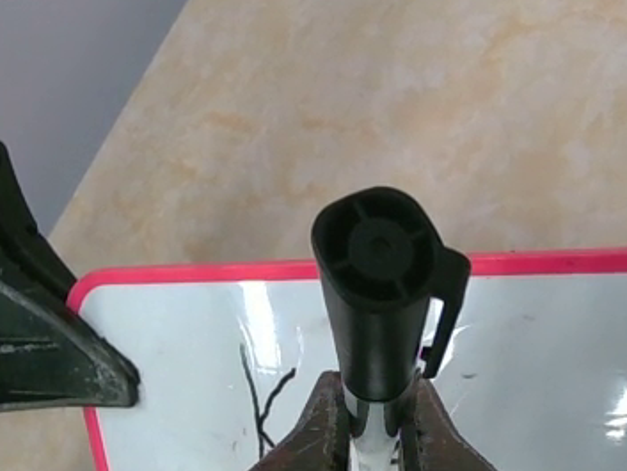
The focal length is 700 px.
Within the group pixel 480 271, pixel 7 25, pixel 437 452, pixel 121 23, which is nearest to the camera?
pixel 437 452

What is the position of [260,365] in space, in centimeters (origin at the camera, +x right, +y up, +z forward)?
(-1.7, -4.3, 23.2)

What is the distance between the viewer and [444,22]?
0.496 meters

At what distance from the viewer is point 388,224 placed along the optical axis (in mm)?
65

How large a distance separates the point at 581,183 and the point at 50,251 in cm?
27.1

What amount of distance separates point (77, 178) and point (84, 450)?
0.310 metres

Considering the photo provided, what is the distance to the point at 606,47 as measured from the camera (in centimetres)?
40.7

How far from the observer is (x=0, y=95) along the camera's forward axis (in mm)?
680

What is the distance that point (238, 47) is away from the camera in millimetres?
630

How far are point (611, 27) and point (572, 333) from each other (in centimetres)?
30.1

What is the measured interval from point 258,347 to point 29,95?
54.9 centimetres

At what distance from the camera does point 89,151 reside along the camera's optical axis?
74.4 centimetres

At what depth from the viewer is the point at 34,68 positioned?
69.4cm

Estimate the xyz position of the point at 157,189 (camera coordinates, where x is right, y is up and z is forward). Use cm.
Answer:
(-13.0, 3.8, 61.4)

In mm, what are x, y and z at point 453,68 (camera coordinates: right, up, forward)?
(96, 113, 473)

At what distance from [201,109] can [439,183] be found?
26.7 centimetres

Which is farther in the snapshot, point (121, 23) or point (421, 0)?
point (121, 23)

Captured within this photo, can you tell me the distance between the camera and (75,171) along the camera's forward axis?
74.0 centimetres

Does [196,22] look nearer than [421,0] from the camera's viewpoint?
No

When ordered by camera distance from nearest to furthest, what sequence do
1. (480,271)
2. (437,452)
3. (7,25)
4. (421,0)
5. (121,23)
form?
(437,452)
(480,271)
(421,0)
(7,25)
(121,23)

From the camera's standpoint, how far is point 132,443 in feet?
0.888

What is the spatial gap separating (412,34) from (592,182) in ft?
0.638

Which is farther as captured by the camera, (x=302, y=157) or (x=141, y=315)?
(x=302, y=157)
